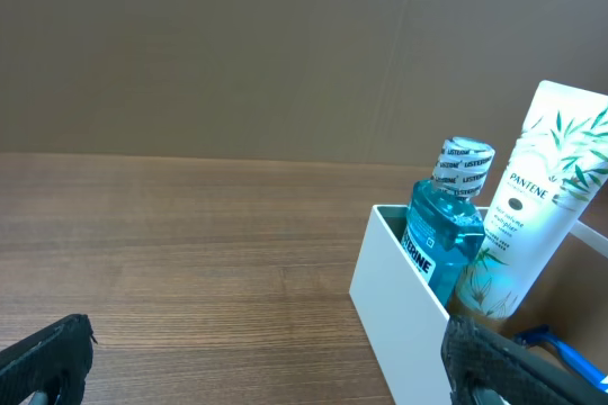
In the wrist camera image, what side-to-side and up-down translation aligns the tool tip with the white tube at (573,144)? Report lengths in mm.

204 right; 1 up

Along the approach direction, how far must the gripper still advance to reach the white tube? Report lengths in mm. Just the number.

165

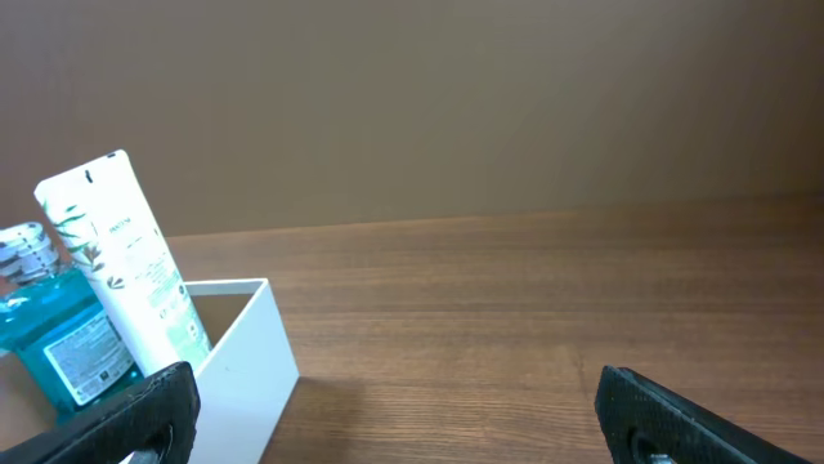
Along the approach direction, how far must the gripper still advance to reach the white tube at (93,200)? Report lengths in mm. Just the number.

164

